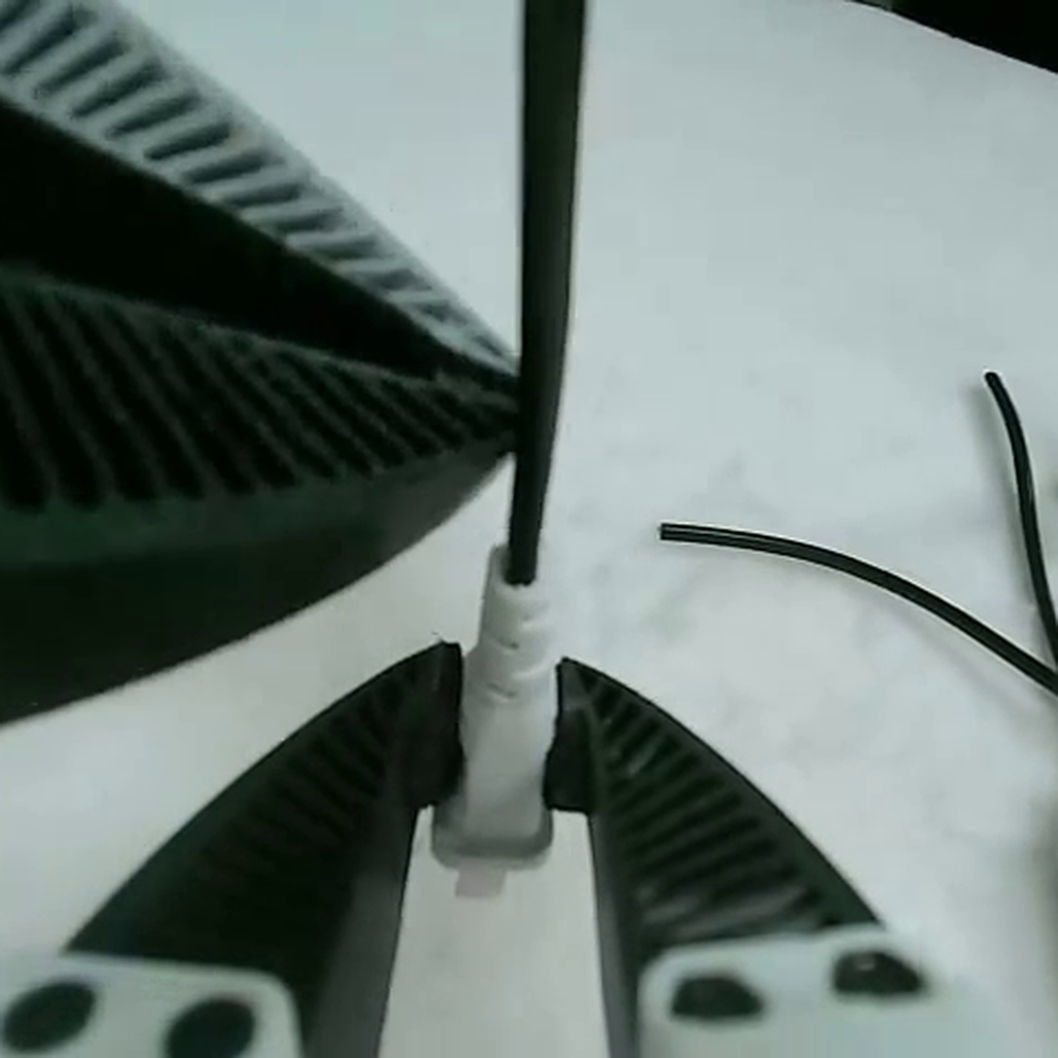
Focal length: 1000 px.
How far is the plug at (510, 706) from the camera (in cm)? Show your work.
True size ≈ 1.2 cm
Edge pixels: (461, 699), (557, 714)
Apparent size = √((557 - 461)² + (714 - 699)²) = 97 px
Distance from the camera = focal length · true size / apparent size = 1000 · 1.2 / 97 = 12.4 cm
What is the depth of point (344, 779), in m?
0.104
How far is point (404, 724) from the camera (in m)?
0.113
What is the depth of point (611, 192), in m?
0.373
